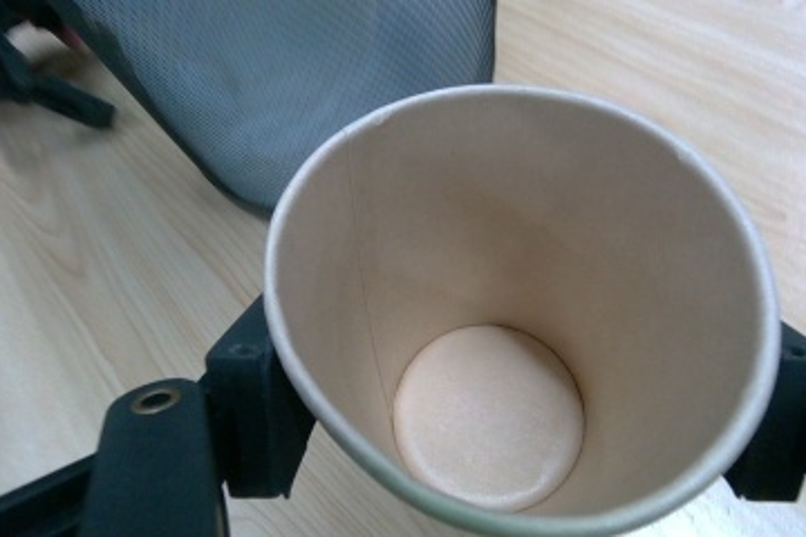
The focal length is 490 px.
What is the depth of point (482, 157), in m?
0.101
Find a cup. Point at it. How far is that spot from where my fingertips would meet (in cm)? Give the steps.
Where the fingertips would meet: pixel (485, 305), depth: about 11.2 cm
Cup: pixel (522, 303), depth: about 15.9 cm
Forward = object depth - fingertip depth = 15.9 - 11.2 = 4.7 cm
Right of the fingertips: about 1.6 cm
Down from the fingertips: about 0.3 cm
Straight-line distance = sqrt(forward^2 + right^2 + down^2) = sqrt(4.7^2 + 1.6^2 + 0.3^2) = 5.0 cm
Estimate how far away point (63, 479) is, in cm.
6.2
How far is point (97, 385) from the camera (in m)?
0.238
